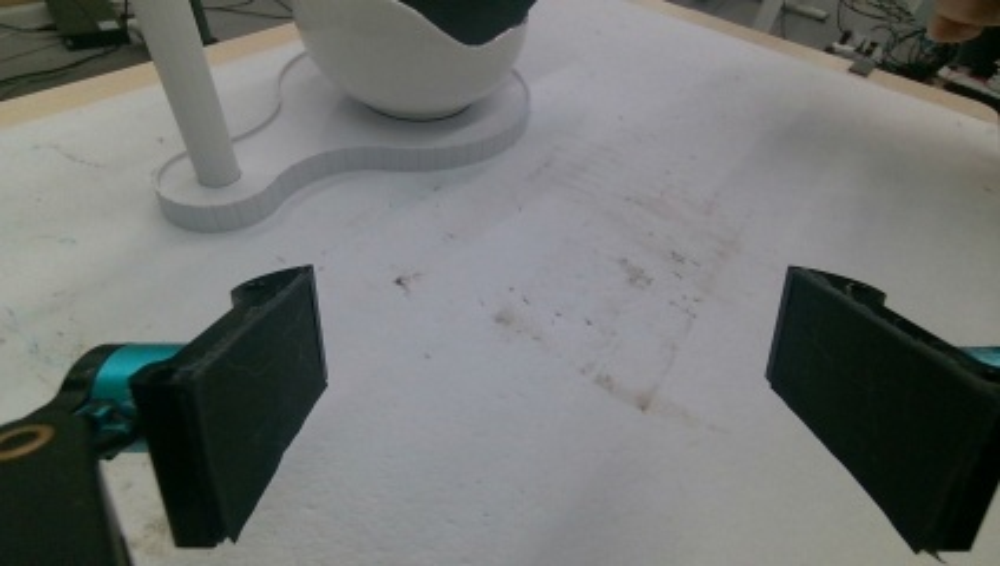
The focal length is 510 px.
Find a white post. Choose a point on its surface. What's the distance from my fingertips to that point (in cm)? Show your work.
Where the fingertips would meet: at (546, 312), depth ~ 11.2 cm
White post: at (168, 27), depth ~ 20.8 cm
Ahead = object depth - fingertip depth = 20.8 - 11.2 = 9.6 cm
Right of the fingertips ~ -14.6 cm
Down from the fingertips ~ -11.1 cm
Straight-line distance = sqrt(ahead**2 + right**2 + down**2) = sqrt(9.6**2 + (-14.6)**2 + (-11.1)**2) = 20.7 cm
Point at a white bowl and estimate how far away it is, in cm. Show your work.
Pixel: (397, 64)
Edges: (302, 41), (500, 77)
Apparent size = sqrt((500 - 302)**2 + (77 - 41)**2) = 201 px
Physical size ~ 11.1 cm
Distance from the camera = focal length * physical size / apparent size = 510 * 11.1 / 201 = 28.2 cm
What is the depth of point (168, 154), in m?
0.292
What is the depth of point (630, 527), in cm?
16.9
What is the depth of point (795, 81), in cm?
48.8
